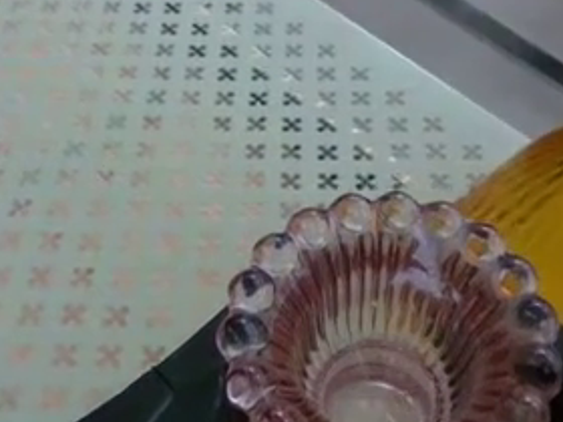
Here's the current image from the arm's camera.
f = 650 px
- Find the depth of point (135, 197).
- Approximately 19.5 cm
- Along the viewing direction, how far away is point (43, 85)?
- Approximately 22.1 cm
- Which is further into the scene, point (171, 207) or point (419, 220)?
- Point (171, 207)
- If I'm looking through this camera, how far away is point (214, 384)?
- Approximately 7.2 cm
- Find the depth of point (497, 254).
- Approximately 7.7 cm
